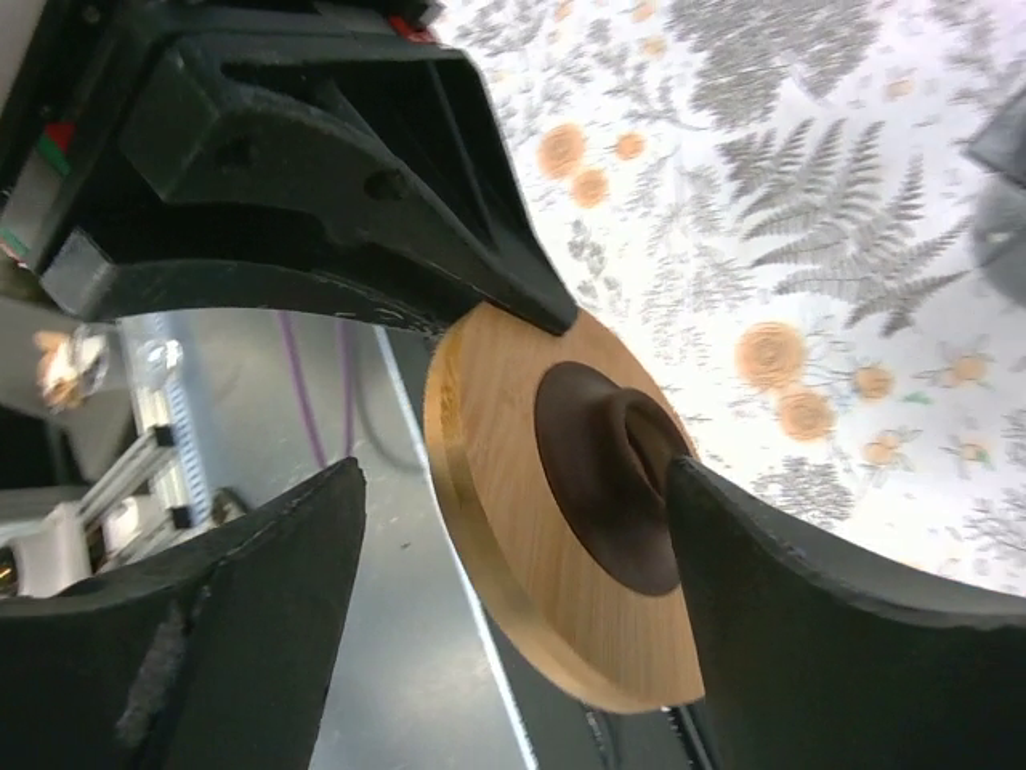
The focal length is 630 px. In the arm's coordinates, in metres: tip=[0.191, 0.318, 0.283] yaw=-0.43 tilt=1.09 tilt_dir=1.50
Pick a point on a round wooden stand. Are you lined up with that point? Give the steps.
Round wooden stand: pixel (553, 433)
Spot straight below the gripper: (511, 473)
Offset right in the picture ≈ 0.008 m
Offset up in the picture ≈ 0.009 m
Picture right, in the arm's axes = (cos(yaw), sin(yaw)) = (cos(-0.43), sin(-0.43)) = (0.909, -0.417)
Picture up, in the arm's axes = (-sin(yaw), cos(yaw)) = (0.417, 0.909)
Move = offset right × picture right + offset up × picture up = 0.008 × (0.909, -0.417) + 0.009 × (0.417, 0.909) = (0.011, 0.005) m
Goal = tip + move = (0.191, 0.318) + (0.011, 0.005) = (0.202, 0.323) m
Length of the move = √(0.011² + 0.005²) = 0.012 m
Lined up (within 0.02 m)? 0.012 < 0.02, so yes
